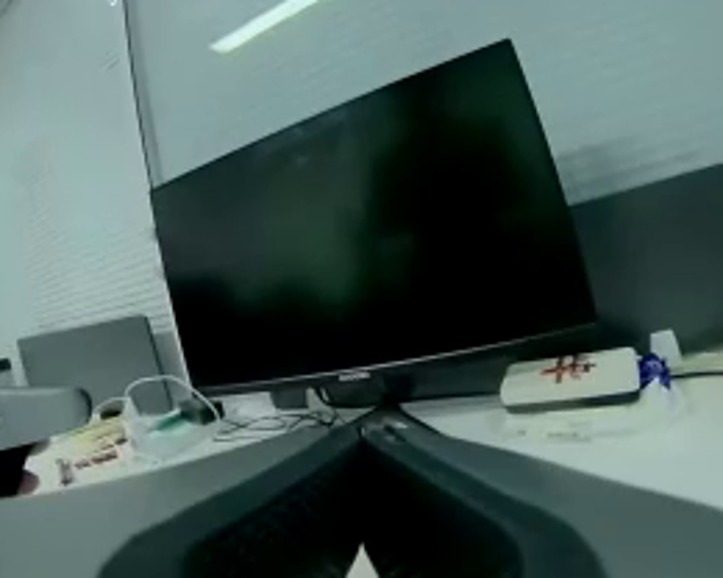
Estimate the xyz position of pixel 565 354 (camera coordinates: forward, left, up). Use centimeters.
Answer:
(54.6, -27.7, -9.4)

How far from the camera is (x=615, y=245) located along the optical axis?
51.1cm

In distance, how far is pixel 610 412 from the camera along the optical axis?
1.414 ft

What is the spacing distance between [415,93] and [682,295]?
445 millimetres

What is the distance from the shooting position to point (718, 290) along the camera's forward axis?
467mm

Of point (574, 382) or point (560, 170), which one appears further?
point (560, 170)

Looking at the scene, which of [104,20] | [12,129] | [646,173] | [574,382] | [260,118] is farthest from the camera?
[12,129]

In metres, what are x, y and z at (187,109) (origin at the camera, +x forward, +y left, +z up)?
(0.813, 0.378, 0.379)

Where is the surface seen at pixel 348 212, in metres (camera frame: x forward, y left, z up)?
(0.540, 0.016, 0.099)

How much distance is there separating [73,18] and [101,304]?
2.801 feet

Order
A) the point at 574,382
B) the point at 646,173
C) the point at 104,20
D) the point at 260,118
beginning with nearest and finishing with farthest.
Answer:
the point at 574,382 < the point at 646,173 < the point at 260,118 < the point at 104,20

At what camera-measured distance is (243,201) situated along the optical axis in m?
0.600

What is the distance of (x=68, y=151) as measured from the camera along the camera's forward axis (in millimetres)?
1010

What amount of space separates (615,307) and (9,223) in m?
1.761

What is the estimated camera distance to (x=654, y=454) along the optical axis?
0.370m

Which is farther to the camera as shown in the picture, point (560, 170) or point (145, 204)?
point (145, 204)

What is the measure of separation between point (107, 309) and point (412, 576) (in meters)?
1.153

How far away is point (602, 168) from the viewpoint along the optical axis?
21.17 inches

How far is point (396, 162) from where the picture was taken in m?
0.506

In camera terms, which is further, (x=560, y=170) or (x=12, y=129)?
(x=12, y=129)

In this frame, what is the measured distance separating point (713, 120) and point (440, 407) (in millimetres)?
577

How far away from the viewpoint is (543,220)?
0.453m

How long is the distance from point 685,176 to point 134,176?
106.5 centimetres
